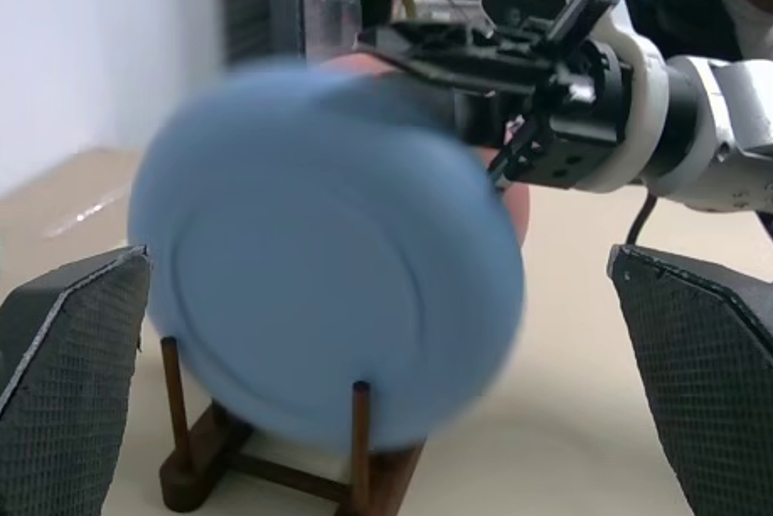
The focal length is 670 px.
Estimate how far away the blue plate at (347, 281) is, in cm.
28.6
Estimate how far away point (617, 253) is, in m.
0.102
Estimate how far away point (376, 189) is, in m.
0.251
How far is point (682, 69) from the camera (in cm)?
27.8
